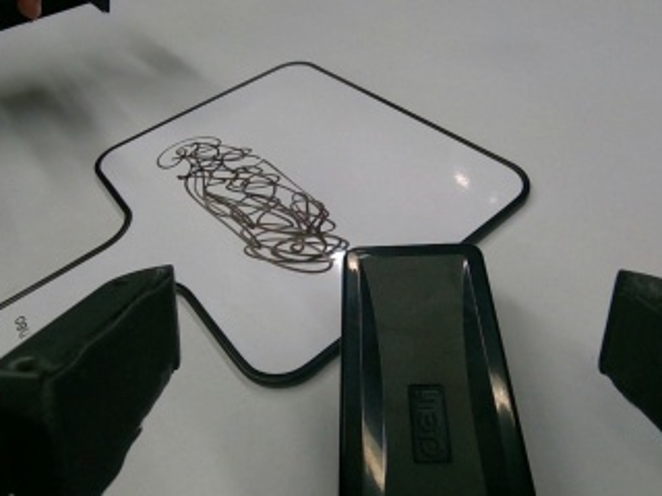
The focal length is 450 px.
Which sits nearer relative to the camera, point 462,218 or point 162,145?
point 462,218

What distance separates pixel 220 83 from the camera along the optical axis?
12.89 inches

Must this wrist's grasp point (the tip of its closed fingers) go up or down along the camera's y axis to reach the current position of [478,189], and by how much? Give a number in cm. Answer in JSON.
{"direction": "up", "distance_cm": 3.5}

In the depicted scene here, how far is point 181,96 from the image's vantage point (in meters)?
0.323

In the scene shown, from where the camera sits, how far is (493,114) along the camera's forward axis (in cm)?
25.7

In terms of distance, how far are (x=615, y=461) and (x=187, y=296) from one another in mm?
166

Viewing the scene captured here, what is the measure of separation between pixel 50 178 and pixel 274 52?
0.600 ft

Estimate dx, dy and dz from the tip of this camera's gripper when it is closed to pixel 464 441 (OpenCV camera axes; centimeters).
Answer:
(2.3, 4.4, 0.4)

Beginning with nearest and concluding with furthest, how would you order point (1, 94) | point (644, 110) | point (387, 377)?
point (387, 377) → point (644, 110) → point (1, 94)

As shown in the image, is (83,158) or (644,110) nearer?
(644,110)

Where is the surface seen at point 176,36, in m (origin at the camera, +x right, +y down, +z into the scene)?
(-0.136, -0.188, 0.400)

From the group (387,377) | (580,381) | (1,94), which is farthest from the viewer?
(1,94)

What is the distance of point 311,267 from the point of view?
19.7 centimetres

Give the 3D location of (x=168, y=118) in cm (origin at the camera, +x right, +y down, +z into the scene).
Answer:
(-10.9, -8.7, 30.5)

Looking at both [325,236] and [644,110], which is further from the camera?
[644,110]

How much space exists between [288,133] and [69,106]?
188 millimetres

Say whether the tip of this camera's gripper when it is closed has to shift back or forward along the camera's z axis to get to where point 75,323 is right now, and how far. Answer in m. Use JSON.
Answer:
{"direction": "back", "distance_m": 0.045}

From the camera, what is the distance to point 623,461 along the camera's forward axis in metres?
0.132

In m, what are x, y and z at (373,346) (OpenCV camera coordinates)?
(0.013, 0.030, 0.137)

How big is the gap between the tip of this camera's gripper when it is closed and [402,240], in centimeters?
9.0

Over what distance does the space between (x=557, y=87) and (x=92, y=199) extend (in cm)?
28.1

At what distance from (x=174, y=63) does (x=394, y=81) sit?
0.185 metres

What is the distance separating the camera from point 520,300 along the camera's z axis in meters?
0.174

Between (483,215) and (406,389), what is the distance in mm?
105

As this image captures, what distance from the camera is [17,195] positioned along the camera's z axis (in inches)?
10.66

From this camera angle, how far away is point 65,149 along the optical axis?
297mm

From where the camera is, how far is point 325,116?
0.274m
